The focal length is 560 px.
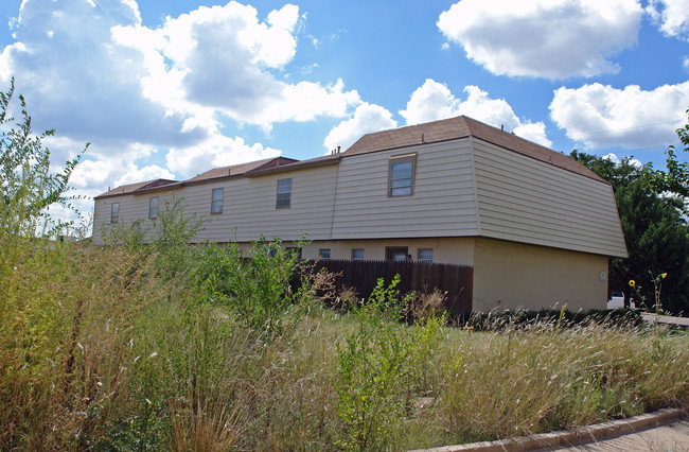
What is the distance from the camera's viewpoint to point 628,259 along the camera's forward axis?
27.3 m

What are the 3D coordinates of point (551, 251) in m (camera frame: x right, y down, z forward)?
(7.39, 0.93, 19.91)

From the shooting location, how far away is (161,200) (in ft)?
88.5

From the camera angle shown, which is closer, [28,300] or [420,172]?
[28,300]

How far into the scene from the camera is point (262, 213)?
72.5 feet

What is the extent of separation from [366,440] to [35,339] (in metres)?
2.45

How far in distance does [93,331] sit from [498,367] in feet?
14.1

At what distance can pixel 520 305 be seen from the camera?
18.3 m

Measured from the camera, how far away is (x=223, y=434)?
3779 millimetres

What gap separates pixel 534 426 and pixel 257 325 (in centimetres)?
300

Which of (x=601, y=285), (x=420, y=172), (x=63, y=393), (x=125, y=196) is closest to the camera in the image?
(x=63, y=393)

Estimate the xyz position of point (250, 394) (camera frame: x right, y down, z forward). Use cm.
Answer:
(-77, 138, 460)

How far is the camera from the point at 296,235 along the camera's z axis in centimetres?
2062

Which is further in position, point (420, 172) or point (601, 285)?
point (601, 285)

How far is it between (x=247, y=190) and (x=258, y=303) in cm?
1748

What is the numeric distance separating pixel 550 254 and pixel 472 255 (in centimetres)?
512

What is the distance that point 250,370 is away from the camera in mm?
4738

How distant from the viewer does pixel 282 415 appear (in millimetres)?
4285

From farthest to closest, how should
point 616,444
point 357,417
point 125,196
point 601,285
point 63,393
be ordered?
1. point 125,196
2. point 601,285
3. point 616,444
4. point 357,417
5. point 63,393

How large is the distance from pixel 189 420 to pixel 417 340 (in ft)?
7.01

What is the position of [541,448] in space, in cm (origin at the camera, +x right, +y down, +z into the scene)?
(191, 216, 543)

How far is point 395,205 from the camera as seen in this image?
17531mm

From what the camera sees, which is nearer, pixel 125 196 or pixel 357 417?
pixel 357 417
